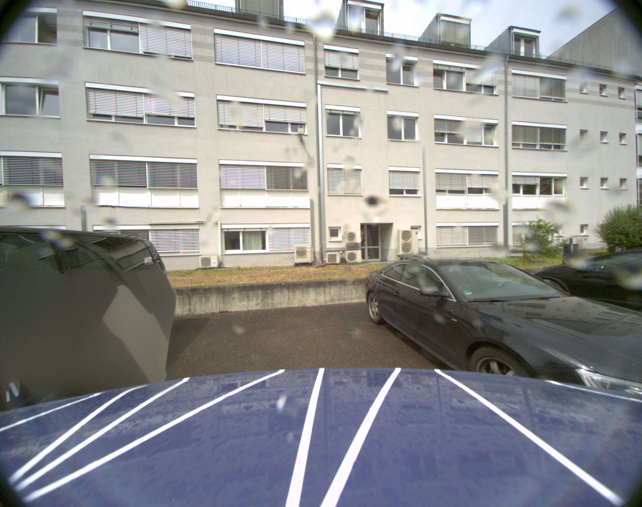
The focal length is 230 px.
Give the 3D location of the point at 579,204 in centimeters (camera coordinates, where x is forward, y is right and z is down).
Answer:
(1457, 1660, -332)

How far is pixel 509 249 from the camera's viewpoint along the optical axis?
1348cm

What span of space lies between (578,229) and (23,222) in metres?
29.4

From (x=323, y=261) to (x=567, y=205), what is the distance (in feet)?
53.7

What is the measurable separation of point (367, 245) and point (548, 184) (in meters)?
14.1

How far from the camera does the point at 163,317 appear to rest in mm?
4317

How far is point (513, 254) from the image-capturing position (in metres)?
13.7

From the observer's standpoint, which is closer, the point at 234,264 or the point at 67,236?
the point at 234,264

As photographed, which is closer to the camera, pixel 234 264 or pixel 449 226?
pixel 234 264

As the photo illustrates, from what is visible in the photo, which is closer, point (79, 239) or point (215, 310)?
point (215, 310)

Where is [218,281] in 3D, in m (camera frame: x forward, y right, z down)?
(7.88, -3.63, 0.88)

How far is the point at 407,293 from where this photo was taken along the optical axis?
3.63m

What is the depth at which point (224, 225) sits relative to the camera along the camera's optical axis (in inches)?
422

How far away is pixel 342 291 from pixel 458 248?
10393 mm

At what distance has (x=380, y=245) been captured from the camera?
14.0 m

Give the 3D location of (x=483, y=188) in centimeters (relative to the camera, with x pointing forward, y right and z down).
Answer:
(1339, 958, -401)

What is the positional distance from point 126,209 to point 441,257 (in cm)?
1584

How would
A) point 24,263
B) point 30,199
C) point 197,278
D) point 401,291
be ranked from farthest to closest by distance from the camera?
point 30,199
point 197,278
point 401,291
point 24,263

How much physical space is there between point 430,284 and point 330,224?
8.97m

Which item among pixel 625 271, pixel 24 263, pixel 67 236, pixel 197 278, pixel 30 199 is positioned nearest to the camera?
pixel 24 263

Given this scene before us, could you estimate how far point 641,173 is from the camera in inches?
616

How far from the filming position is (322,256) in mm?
11454

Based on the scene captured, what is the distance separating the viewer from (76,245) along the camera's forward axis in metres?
9.66
